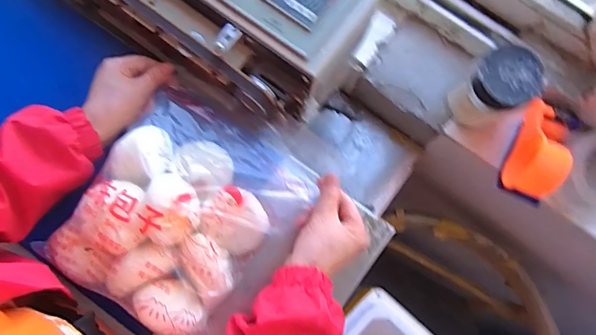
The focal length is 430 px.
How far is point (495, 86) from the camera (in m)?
0.551
